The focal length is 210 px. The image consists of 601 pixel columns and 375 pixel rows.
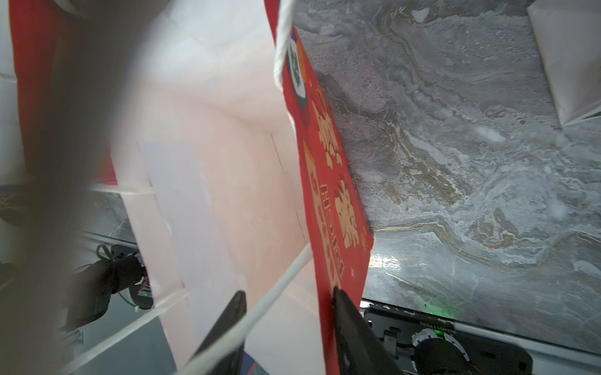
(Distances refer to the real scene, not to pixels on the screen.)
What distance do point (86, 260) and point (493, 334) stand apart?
2.918 ft

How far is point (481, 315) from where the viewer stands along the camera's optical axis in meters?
0.29

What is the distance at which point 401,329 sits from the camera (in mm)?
312

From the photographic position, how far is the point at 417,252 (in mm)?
310

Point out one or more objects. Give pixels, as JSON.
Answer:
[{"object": "white cord handle", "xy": [269, 300]}]

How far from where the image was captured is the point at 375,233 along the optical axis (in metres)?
0.33

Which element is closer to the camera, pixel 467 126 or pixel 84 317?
pixel 467 126

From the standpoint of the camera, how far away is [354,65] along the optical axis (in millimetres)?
327

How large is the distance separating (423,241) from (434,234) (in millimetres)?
17

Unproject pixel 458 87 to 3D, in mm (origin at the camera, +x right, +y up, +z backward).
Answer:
(227, 122, -284)

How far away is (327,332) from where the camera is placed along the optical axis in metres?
0.08

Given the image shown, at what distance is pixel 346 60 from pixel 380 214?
23.1 cm

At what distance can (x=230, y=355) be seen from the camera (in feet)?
0.22

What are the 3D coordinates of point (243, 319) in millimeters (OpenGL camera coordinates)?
(-18, -46, -77)

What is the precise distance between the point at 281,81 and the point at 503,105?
34.6cm

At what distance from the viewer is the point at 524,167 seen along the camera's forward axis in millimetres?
265

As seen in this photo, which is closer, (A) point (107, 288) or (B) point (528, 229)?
(B) point (528, 229)

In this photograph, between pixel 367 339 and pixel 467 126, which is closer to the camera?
pixel 367 339
